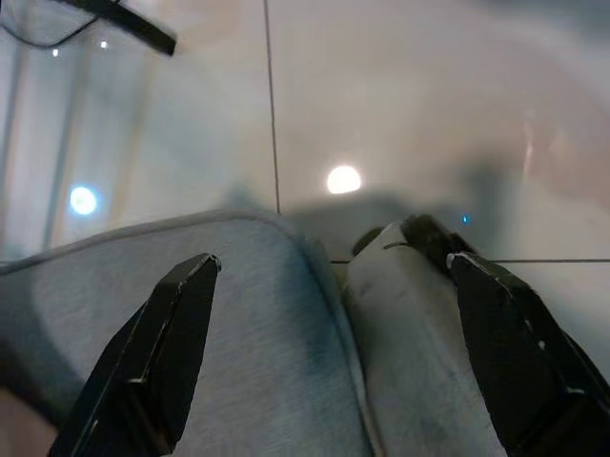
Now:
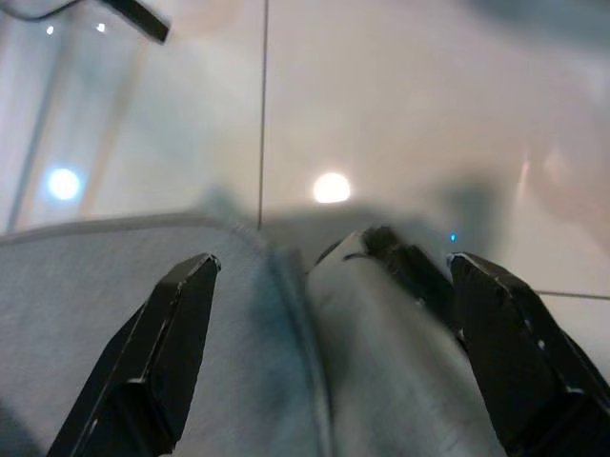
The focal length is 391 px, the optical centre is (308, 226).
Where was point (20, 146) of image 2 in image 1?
[47, 164]
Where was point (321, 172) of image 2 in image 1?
[333, 165]
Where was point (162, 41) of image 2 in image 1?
[170, 54]
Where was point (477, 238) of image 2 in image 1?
[487, 216]
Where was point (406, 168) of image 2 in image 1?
[414, 155]
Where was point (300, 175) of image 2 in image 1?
[313, 170]
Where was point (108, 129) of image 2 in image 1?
[127, 142]
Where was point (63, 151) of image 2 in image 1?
[87, 166]
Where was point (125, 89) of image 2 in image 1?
[140, 102]
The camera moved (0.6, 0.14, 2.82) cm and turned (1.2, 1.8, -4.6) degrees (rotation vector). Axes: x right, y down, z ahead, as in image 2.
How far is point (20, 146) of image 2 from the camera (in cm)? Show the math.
In image 1: (47, 164)
Lens distortion: small
With the camera's turn undone = (47, 164) rotated by (-1.2, -1.8, 4.6) degrees = (36, 150)
Shift in x = 36 - 20 = 16 px
Pixels from centre = 36 - 308 = -272 px
Depth = (focal length * move right - pixels from centre * move ahead) / shift = (391 * 0.6 - (-272) * 2.82) / 16 = (234.6 - (-767.04)) / 16 = 1001.64 / 16 = 62.6 cm
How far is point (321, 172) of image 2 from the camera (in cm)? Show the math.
In image 1: (333, 165)
Lens distortion: small
With the camera's turn undone = (333, 165) rotated by (-1.2, -1.8, 4.6) degrees = (325, 175)
Shift in x = 325 - 321 = 4 px, too small to triangulate
Estimated depth ≈ 53.0 cm
